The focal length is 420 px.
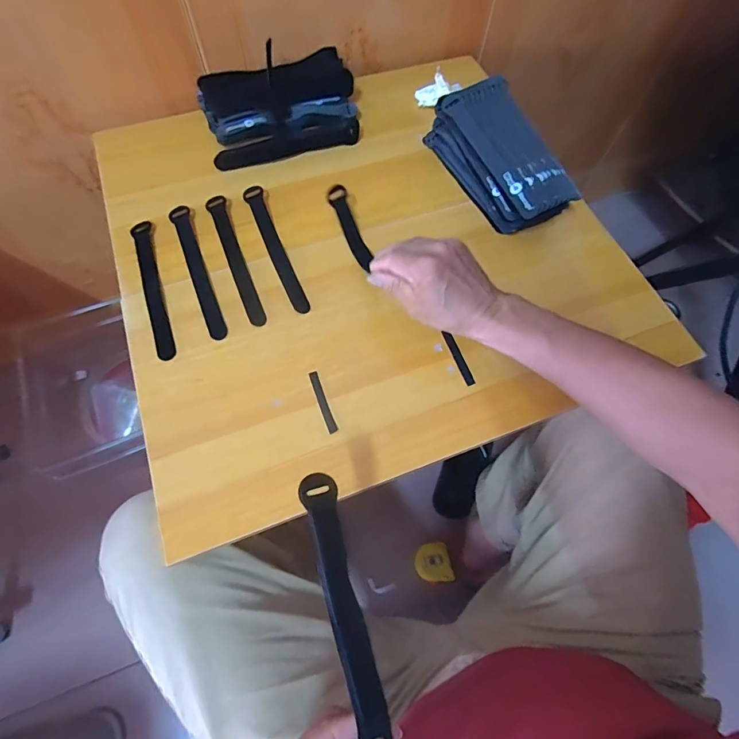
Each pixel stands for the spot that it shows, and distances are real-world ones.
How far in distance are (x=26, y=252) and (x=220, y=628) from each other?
0.757 meters

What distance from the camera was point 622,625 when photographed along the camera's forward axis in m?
0.418

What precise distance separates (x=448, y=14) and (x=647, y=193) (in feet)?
2.723

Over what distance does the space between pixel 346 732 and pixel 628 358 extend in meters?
0.351

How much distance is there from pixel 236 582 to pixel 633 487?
41.6cm

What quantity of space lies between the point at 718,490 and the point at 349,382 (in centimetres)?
31.9

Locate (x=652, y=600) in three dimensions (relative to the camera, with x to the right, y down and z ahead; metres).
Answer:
(0.279, 0.228, 0.419)

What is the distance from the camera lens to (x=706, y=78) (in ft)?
2.998

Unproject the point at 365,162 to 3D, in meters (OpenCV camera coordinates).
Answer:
(-0.005, -0.285, 0.584)

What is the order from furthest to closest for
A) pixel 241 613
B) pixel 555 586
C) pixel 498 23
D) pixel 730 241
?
pixel 730 241 > pixel 498 23 > pixel 555 586 > pixel 241 613

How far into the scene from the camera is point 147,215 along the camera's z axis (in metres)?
0.532

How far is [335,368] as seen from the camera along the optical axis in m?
0.459

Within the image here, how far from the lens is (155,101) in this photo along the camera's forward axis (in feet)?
1.980

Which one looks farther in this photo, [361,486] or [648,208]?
[648,208]

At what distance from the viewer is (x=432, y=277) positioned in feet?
1.244

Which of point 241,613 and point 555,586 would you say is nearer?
point 241,613

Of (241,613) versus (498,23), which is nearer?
(241,613)

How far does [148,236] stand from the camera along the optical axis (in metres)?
0.521

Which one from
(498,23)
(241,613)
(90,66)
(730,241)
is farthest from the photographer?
(730,241)

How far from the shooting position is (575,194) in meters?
0.489

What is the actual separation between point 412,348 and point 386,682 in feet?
1.131

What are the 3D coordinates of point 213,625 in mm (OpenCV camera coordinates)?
(-139, 227, 377)

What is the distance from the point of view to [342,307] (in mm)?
491
